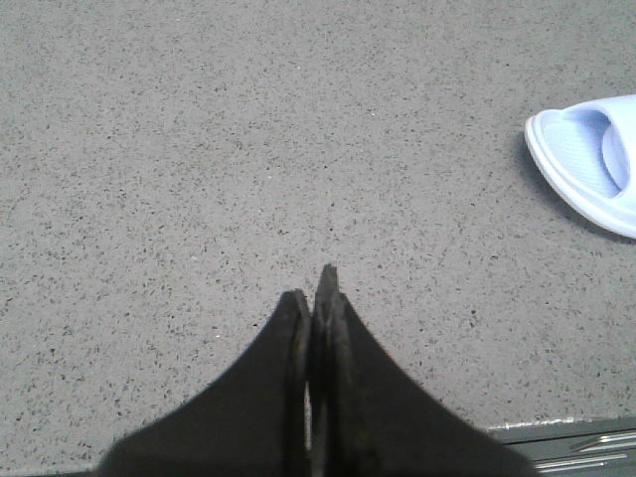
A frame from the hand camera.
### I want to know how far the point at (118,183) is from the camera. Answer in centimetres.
Approximately 34.1cm.

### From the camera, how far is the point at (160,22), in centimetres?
Approximately 44.0cm.

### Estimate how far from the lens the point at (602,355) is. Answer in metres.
Approximately 0.274m.

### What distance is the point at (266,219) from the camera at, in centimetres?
Approximately 32.4cm.

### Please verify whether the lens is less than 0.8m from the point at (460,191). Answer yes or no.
Yes.

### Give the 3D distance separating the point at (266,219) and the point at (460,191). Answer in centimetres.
Approximately 13.4cm.

